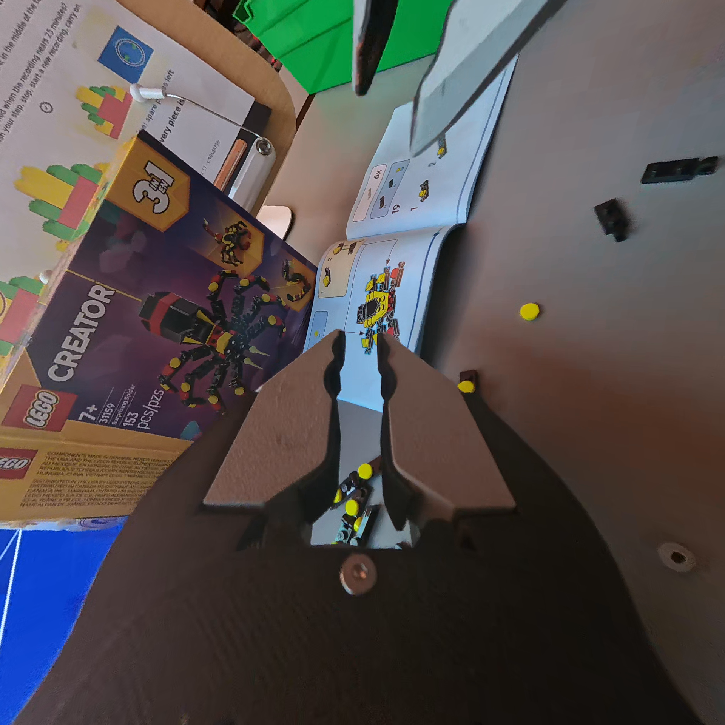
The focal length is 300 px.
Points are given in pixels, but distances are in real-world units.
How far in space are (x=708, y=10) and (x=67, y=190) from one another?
37.5 cm

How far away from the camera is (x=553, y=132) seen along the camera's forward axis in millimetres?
173

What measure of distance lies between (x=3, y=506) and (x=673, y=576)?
0.27m

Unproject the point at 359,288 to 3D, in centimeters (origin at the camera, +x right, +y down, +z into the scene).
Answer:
(-0.2, -5.0, 20.3)

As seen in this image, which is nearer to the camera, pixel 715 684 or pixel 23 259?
pixel 715 684

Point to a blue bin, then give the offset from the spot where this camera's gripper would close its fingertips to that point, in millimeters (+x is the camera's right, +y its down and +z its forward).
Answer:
[47, 608], offset (-167, 146, 10)

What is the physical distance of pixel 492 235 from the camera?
17.6 centimetres

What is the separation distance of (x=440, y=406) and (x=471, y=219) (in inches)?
5.82

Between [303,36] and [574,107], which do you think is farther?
[303,36]

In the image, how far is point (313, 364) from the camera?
0.11 metres

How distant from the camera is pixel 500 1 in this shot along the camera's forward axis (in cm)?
8.4

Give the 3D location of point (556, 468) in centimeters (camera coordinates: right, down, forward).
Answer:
(8.0, 4.3, 12.5)

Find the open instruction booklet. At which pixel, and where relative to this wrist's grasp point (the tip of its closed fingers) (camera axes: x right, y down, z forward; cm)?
[412, 188], offset (3.6, -11.2, 6.9)

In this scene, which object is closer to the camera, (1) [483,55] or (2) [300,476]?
(2) [300,476]

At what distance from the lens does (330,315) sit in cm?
21.9

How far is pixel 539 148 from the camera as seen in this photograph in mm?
175

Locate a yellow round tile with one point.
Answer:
(529,312)

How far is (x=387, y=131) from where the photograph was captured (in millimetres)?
269

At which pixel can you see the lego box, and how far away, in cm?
[157, 333], 16.9 cm

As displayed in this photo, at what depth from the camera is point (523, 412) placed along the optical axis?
0.14m

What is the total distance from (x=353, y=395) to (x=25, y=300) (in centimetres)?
22.8
